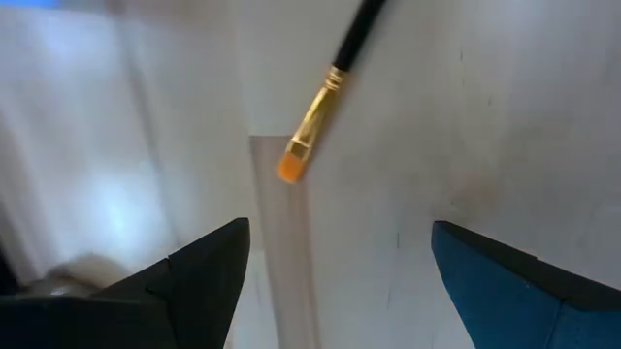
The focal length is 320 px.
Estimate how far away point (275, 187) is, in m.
0.13
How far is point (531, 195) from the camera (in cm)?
10.1
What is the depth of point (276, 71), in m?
0.11
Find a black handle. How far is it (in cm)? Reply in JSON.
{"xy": [354, 44], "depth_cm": 9.6}
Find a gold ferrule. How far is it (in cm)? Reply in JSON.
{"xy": [301, 145], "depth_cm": 11.3}
